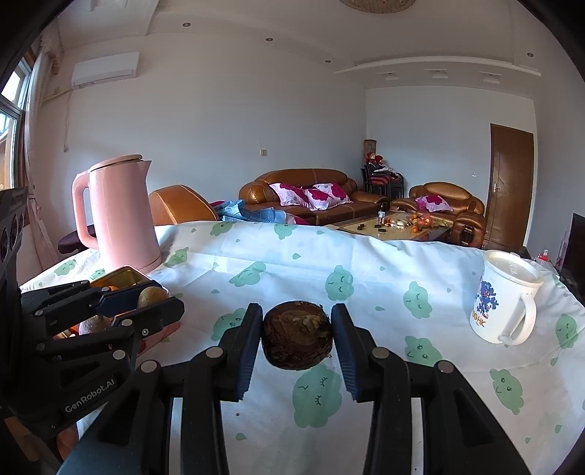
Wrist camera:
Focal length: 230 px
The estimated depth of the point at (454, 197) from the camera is 279.7 centimetres.
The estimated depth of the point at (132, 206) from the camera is 32.6 centimetres.
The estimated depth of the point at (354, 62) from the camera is 270.3 centimetres.
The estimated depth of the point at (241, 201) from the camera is 149.0 centimetres.
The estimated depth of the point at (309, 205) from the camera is 256.2 centimetres.
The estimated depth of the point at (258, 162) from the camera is 279.4 centimetres.
